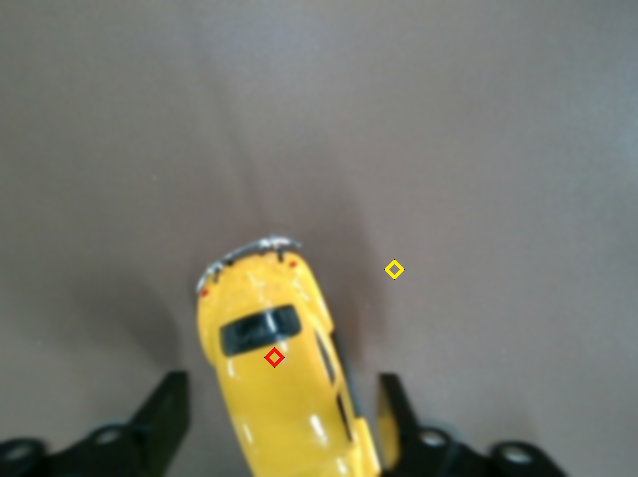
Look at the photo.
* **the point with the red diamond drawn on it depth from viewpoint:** 0.137 metres
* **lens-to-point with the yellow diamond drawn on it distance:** 0.171 metres
